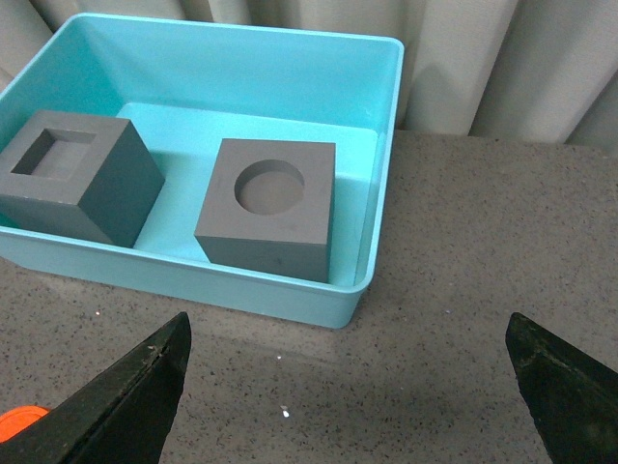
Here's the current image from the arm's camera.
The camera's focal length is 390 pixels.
(1) Is the box located at x=80, y=176 within a radius of 200mm around the gripper fingertips? Answer yes or no.
Solution: No.
